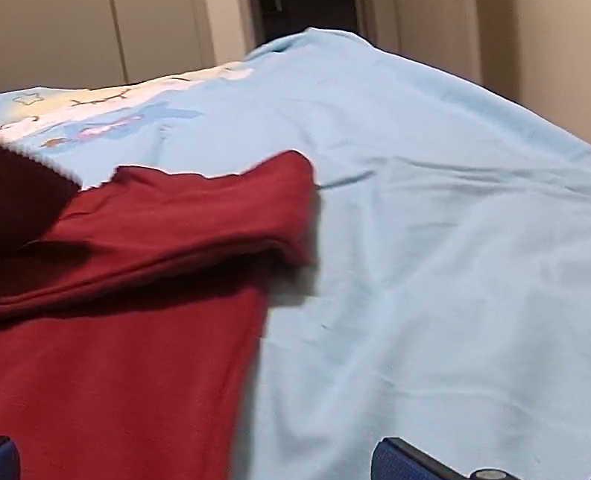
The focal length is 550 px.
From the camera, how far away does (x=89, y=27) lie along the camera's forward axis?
269.6 centimetres

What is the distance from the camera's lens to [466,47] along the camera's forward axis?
6.950 ft

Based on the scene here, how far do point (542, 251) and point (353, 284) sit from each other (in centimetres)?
11.2

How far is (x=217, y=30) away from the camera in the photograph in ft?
9.135

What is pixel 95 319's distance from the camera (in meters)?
0.260

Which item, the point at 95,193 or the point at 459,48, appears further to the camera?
the point at 459,48

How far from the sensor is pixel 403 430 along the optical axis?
0.185m

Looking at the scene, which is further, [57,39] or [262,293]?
[57,39]

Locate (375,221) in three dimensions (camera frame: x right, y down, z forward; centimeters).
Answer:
(5.2, -1.2, 36.1)

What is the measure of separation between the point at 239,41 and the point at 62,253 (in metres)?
2.724

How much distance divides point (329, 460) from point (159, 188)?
1.049 ft

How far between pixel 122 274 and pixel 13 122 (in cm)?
126.2

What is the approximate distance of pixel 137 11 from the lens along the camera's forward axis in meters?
2.693

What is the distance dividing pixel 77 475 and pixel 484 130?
1.607 ft

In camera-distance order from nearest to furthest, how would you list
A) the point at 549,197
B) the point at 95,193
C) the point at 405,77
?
the point at 549,197 < the point at 95,193 < the point at 405,77

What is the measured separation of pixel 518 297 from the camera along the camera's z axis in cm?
24.3

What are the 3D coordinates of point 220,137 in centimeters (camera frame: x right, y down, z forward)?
(-8.3, -11.7, 61.9)

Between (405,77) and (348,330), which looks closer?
(348,330)

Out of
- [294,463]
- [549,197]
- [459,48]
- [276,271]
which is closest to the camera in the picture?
[294,463]

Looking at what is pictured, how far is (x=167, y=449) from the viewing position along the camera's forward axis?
0.173m

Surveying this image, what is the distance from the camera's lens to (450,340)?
0.739 ft

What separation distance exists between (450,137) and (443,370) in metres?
0.342

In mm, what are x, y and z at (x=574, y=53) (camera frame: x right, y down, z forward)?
(1117, -747, 1891)
